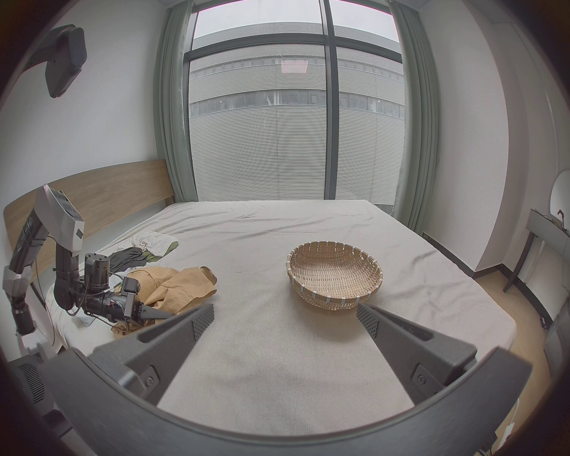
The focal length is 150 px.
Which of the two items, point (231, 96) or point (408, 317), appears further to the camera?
point (231, 96)

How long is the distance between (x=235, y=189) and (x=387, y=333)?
1598 mm

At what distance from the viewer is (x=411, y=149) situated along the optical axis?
1.06m

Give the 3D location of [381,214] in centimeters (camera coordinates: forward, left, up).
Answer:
(101.1, -71.1, 10.0)

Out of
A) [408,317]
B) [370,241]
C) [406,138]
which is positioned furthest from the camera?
[406,138]

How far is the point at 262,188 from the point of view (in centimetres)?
149.2

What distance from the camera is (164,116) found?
3.324 feet

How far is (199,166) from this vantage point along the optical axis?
4.596 ft

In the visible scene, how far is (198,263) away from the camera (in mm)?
547

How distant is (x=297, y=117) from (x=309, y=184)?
2.152ft

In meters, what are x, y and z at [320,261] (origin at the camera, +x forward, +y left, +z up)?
(0.533, -0.128, -0.119)

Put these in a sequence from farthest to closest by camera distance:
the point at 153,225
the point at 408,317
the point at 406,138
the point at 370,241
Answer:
the point at 406,138
the point at 153,225
the point at 370,241
the point at 408,317

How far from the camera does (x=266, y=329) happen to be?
0.32m

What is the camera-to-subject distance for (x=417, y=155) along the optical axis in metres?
1.07

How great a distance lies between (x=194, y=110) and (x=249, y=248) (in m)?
1.59

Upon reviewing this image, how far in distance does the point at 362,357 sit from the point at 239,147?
1.63m

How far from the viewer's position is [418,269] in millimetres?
452

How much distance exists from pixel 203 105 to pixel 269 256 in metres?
1.64

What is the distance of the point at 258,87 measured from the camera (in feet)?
3.65

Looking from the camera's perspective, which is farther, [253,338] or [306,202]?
[306,202]

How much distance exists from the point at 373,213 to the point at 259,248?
0.88 meters

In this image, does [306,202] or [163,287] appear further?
[306,202]

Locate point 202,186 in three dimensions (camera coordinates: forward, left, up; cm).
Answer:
(147.4, 86.3, 44.4)
